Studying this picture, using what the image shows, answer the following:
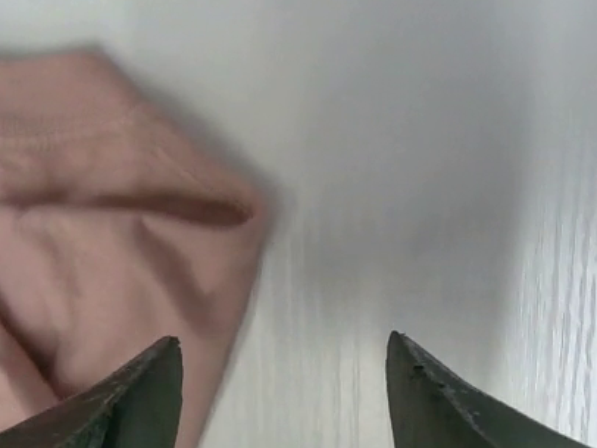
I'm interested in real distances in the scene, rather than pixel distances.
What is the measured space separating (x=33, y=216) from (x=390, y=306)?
0.123 metres

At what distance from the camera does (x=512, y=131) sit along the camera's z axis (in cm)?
14.9

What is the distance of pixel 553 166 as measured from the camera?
0.148 m

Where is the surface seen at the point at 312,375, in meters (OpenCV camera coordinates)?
(0.004, 0.047, 0.177)

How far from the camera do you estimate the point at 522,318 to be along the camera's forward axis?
0.156 meters

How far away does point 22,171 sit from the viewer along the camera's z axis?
0.634 feet

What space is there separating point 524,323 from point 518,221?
2.9cm

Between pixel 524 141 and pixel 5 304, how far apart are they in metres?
0.180

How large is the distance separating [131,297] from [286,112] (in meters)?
0.080

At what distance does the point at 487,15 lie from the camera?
0.147 m

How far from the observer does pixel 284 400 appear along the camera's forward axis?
0.181 meters

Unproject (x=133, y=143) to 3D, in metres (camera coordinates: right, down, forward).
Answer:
(-0.051, -0.025, 0.181)

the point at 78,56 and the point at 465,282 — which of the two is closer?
the point at 465,282

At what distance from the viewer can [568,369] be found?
0.506ft

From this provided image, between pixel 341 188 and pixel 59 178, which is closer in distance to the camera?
pixel 341 188

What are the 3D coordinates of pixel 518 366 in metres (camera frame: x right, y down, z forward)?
(0.062, 0.040, 0.158)

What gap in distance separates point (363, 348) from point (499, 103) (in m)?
0.078

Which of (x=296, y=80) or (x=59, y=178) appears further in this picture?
(x=59, y=178)

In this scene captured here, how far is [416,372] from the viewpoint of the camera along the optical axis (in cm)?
11.5

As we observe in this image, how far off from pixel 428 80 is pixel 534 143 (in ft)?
0.104

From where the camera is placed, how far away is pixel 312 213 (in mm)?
168
